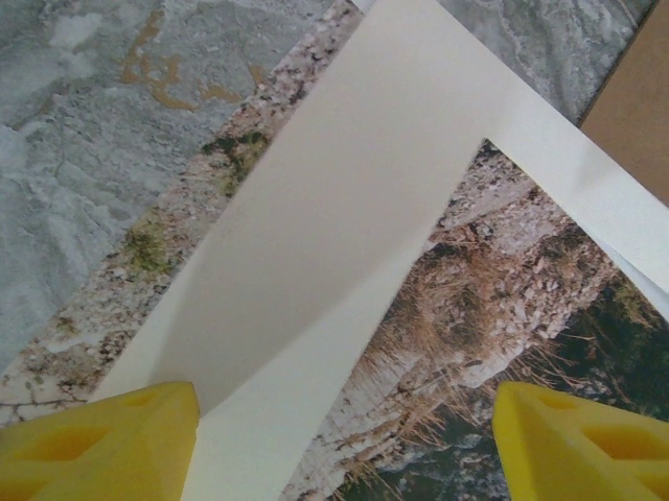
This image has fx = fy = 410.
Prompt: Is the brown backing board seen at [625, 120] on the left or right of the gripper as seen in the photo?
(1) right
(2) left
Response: 1

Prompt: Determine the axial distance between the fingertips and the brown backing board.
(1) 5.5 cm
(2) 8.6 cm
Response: 2

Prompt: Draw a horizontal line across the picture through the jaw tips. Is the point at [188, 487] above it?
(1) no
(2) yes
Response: 1

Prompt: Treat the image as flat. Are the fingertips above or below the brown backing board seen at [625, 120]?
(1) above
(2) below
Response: 2

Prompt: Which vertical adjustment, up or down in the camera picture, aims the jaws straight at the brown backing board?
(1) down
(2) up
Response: 2

